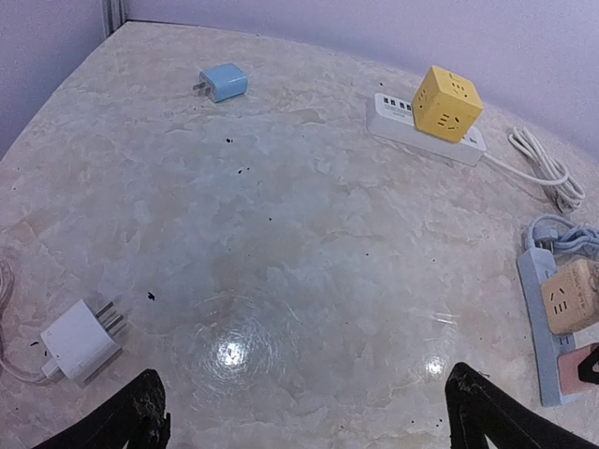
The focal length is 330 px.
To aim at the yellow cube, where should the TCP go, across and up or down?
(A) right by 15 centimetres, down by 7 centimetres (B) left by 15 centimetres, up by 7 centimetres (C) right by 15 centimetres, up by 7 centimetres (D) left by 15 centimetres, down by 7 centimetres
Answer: C
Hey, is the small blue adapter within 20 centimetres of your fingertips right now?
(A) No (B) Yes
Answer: A
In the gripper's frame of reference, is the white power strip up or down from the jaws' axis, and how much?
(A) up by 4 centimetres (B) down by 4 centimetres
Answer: A
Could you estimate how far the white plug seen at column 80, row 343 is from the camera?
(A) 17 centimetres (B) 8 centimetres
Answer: A
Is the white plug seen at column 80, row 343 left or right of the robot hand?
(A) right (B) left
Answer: B
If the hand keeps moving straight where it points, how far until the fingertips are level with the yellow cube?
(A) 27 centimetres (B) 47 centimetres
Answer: A
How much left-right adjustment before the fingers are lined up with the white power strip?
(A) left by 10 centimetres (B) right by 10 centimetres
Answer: B
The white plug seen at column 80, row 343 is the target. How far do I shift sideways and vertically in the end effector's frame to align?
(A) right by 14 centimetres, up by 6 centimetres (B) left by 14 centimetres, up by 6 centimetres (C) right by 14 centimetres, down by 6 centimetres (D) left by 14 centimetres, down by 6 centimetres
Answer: D
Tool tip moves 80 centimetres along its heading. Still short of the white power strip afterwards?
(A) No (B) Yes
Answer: A
